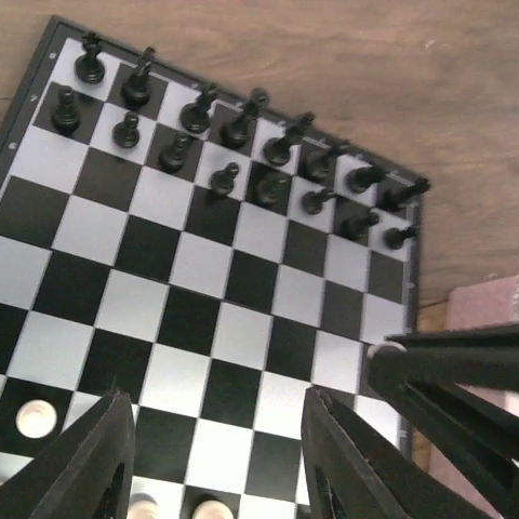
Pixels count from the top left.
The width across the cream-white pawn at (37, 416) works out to 1.7 cm.
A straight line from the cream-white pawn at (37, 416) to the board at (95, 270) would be 7.4 cm long.
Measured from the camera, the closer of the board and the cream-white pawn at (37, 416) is the cream-white pawn.
